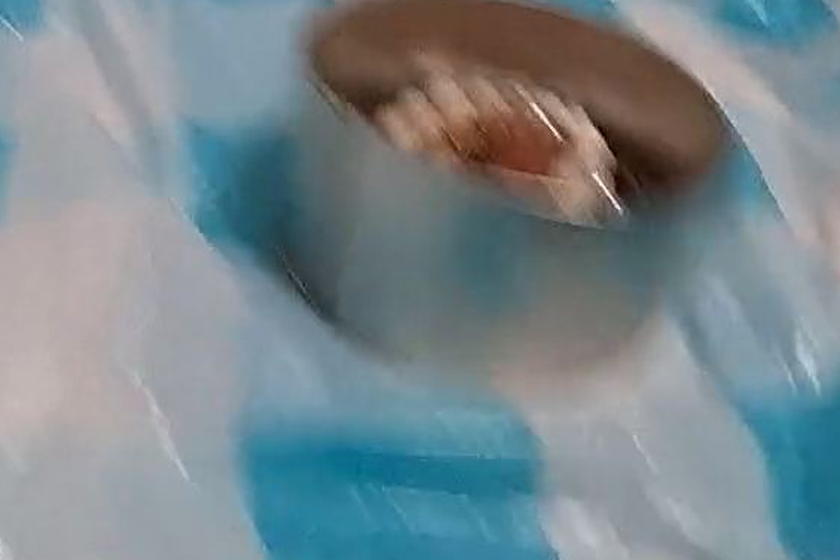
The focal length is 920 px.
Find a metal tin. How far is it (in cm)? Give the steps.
Pixel: (440, 268)
Edges: (298, 139), (693, 233)
Apparent size = √((693 − 298)² + (233 − 139)²) = 406 px
Real size ≈ 8.4 cm
Distance = focal length × real size / apparent size = 920 × 8.4 / 406 = 19.0 cm
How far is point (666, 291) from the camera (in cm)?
20.8
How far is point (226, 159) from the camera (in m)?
0.222
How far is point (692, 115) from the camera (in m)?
0.212
